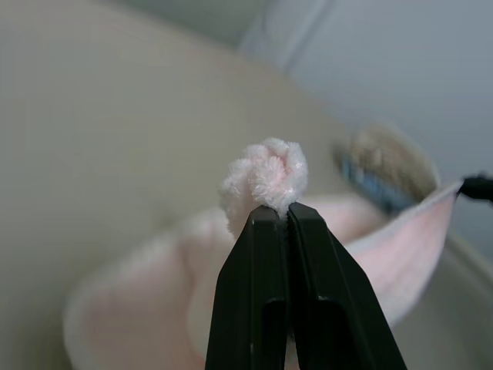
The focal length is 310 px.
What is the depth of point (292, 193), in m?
0.093
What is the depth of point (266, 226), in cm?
7.5
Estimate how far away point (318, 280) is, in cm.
6.2
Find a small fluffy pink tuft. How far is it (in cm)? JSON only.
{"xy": [269, 177], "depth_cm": 9.6}
